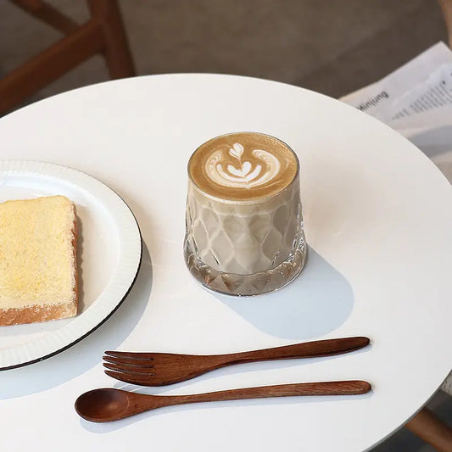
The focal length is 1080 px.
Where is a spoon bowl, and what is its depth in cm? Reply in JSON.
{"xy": [102, 404], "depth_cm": 73.4}
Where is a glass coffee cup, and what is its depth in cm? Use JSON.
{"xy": [243, 215], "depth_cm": 75.9}
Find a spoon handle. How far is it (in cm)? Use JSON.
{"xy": [276, 392], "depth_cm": 73.0}
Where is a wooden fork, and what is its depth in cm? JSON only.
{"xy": [210, 362], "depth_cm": 75.0}
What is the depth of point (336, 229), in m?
0.854
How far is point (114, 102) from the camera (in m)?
1.005
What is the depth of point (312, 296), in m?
0.800
